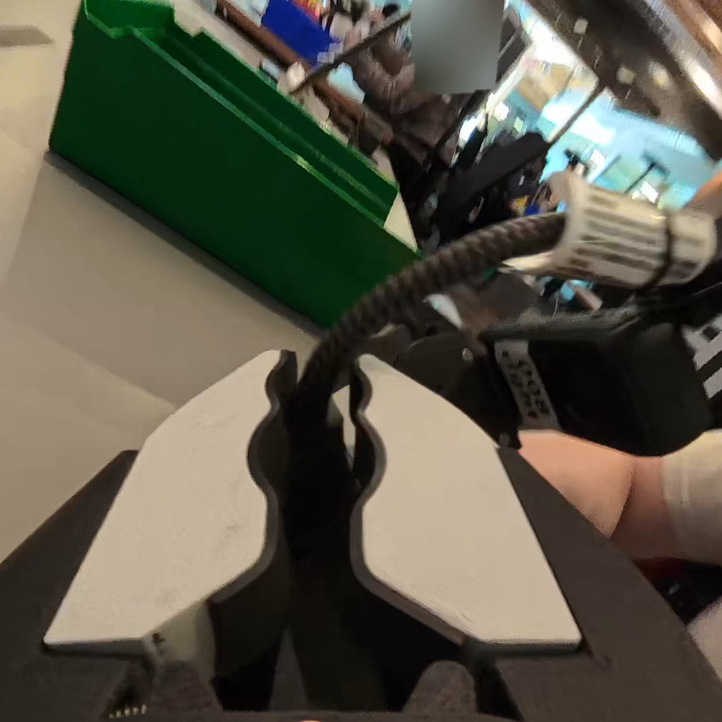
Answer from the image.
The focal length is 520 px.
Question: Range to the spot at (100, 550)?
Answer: 0.071 m.

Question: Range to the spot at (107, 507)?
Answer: 0.078 m.

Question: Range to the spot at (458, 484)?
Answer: 0.087 m.

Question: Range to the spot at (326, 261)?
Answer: 0.411 m.

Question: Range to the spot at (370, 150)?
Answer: 1.620 m.

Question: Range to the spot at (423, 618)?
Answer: 0.065 m.

